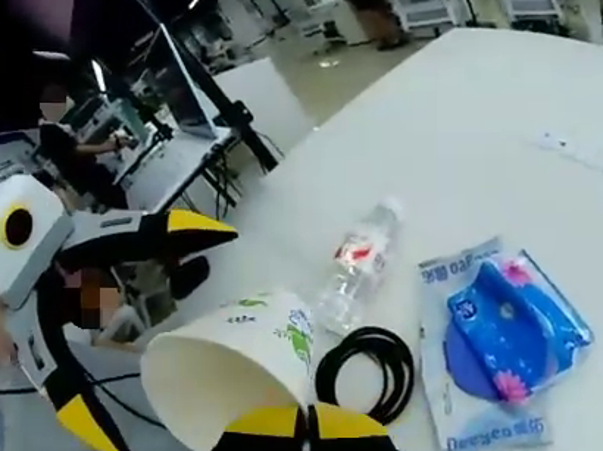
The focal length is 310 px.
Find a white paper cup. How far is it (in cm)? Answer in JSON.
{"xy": [205, 394], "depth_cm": 11.7}
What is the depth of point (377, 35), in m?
2.83
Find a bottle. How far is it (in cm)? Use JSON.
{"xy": [362, 257], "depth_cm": 33.5}
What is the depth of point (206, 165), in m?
0.53
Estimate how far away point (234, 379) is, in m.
0.11
